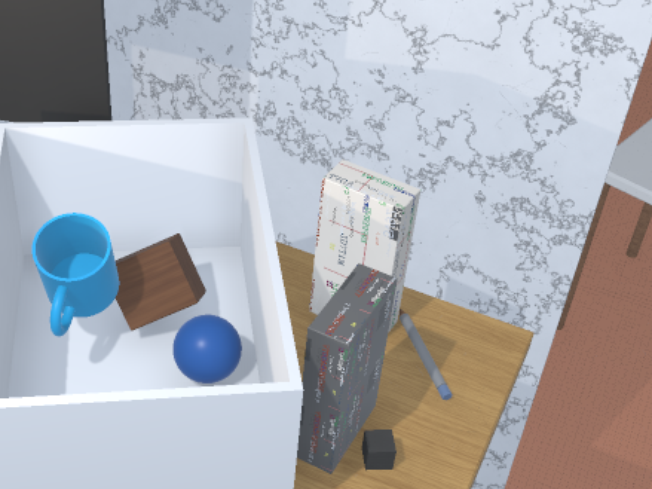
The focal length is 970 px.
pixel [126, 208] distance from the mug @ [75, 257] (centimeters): 12.1
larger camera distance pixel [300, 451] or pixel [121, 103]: pixel [121, 103]
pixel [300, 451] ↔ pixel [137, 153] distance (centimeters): 35.6
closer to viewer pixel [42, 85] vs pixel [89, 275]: pixel [89, 275]
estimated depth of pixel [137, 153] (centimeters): 101.2
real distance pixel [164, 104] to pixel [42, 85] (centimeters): 48.3
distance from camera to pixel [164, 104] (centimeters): 147.7
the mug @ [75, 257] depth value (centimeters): 95.0
